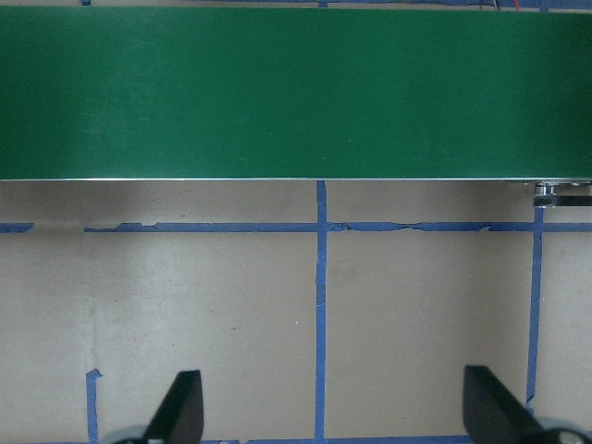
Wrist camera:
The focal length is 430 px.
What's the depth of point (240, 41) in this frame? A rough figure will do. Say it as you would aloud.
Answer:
fifteen inches
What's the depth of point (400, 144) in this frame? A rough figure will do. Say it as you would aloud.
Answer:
fifteen inches
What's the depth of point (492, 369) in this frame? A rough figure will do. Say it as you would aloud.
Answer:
nineteen inches
